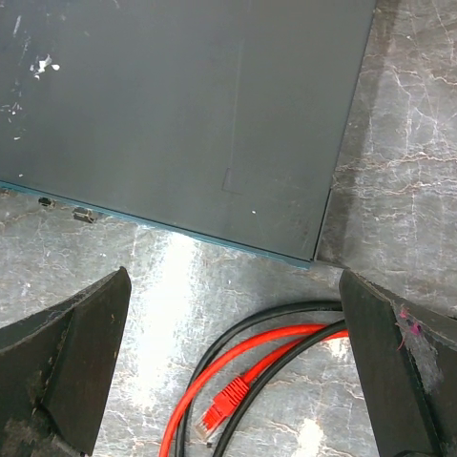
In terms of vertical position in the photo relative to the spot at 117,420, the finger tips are further up.
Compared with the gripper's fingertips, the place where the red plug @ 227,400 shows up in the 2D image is lower.
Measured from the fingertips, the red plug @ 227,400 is 11.9 centimetres away.
